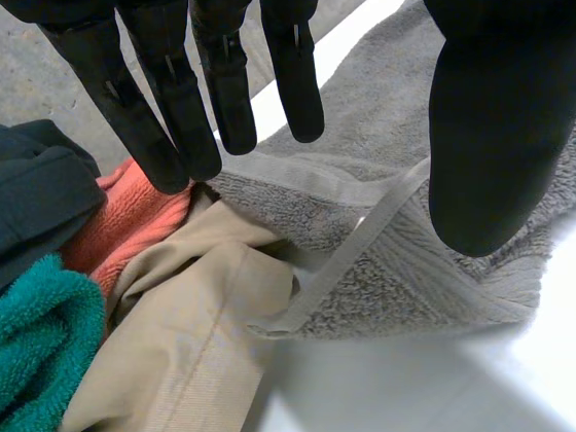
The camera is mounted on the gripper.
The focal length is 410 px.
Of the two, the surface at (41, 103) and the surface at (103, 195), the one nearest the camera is the surface at (103, 195).
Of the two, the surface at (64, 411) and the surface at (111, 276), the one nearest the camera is the surface at (64, 411).
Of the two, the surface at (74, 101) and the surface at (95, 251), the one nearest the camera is the surface at (95, 251).
